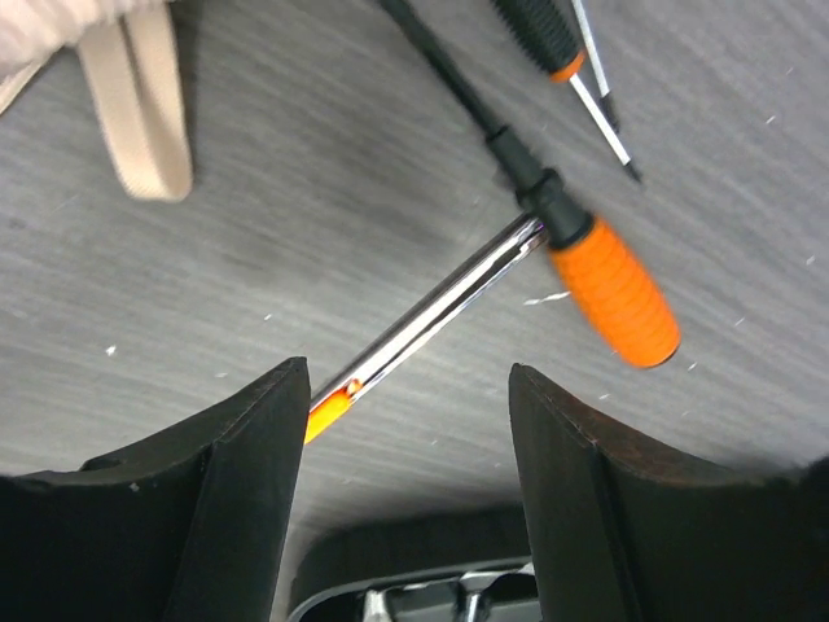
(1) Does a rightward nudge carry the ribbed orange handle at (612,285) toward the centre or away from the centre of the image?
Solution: away from the centre
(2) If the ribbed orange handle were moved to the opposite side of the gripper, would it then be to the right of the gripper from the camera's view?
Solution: no
